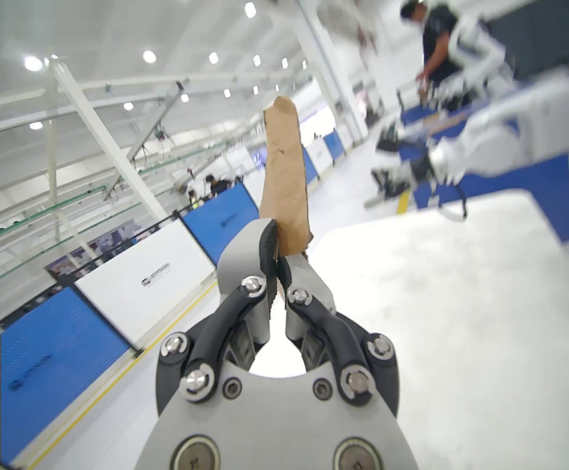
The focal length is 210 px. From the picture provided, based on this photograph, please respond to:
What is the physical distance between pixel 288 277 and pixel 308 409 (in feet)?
0.191

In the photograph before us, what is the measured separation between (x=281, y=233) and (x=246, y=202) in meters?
3.767

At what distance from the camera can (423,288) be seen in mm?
415

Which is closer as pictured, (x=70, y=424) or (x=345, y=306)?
(x=345, y=306)

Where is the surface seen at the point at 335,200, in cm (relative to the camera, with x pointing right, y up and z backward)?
(94.8, 65.3, -342.1)

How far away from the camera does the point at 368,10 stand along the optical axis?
5.415 m

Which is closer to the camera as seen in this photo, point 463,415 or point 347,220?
point 463,415

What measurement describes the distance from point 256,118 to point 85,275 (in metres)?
6.190

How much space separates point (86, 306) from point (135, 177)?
5.619 ft

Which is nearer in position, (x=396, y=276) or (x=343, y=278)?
(x=396, y=276)

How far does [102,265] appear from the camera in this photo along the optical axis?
216.8 cm

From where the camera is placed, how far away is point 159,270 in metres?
2.551

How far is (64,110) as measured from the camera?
272.7cm

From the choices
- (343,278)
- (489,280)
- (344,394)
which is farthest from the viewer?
(343,278)

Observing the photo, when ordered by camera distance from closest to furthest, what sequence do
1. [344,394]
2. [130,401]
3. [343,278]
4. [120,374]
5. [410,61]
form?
[344,394], [343,278], [130,401], [120,374], [410,61]

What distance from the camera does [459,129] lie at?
2.755 feet

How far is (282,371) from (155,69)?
230.96 inches

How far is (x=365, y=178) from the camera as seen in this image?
3.609 m

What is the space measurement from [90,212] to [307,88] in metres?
7.073

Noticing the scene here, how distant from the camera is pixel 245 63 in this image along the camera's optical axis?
541.0 centimetres

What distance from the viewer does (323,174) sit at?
5562 mm

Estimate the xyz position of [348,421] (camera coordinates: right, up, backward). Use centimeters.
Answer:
(1.8, -4.6, -5.2)

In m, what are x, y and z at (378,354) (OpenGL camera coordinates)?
(0.035, -0.039, -0.071)
